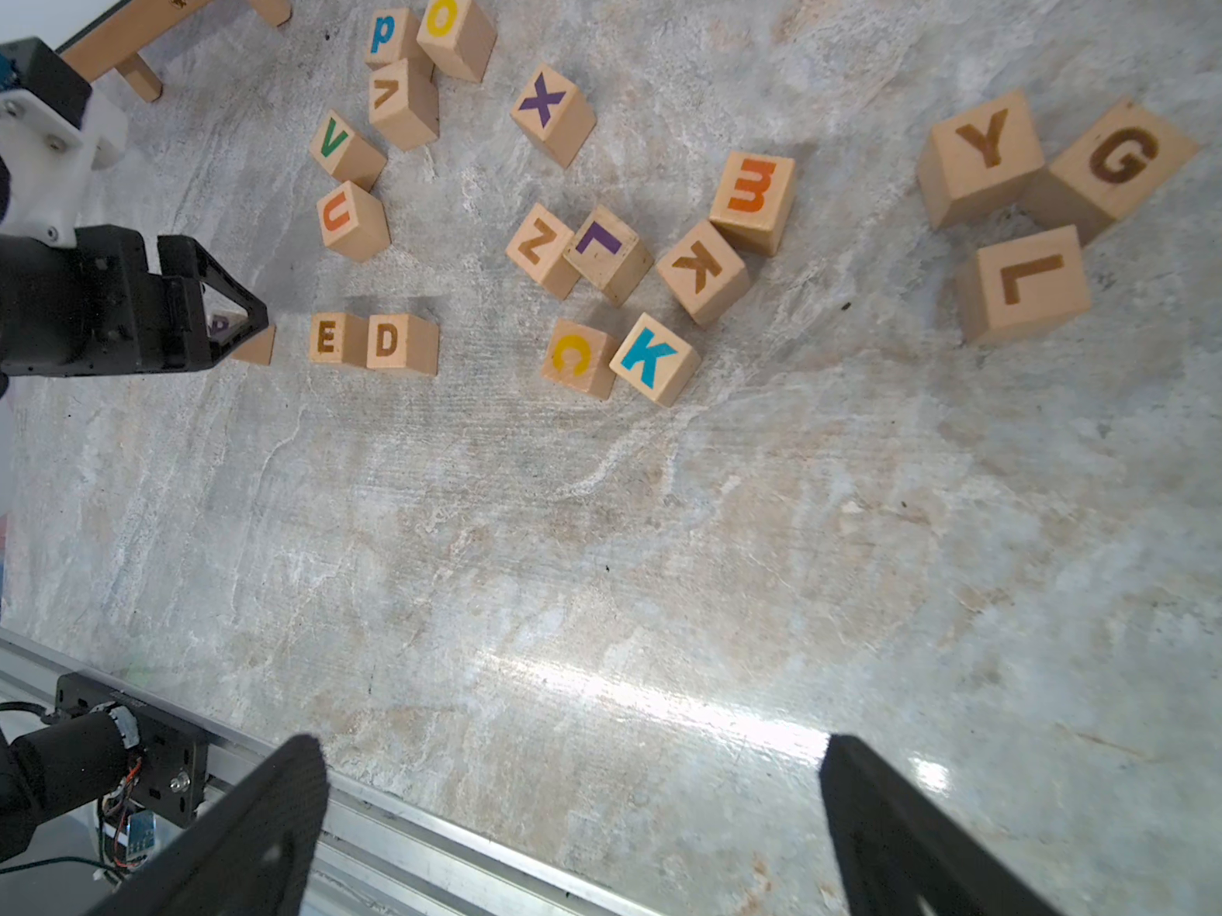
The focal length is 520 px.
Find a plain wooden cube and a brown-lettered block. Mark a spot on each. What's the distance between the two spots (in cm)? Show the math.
Plain wooden cube: at (980, 163), depth ≈ 19.8 cm
Brown-lettered block: at (1021, 285), depth ≈ 19.2 cm
Gap in the image plane ≈ 4.6 cm
Depth gap = 19.8 - 19.2 = 0.6 cm
Straight-line distance = √(gap in the image plane² + depth gap²) = √(4.6² + 0.6²) = 4.6 cm
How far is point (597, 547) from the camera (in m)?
0.286
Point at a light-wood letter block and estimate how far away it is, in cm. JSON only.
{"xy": [653, 360], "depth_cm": 24.6}
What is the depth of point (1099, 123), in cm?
18.4
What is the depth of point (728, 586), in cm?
25.9
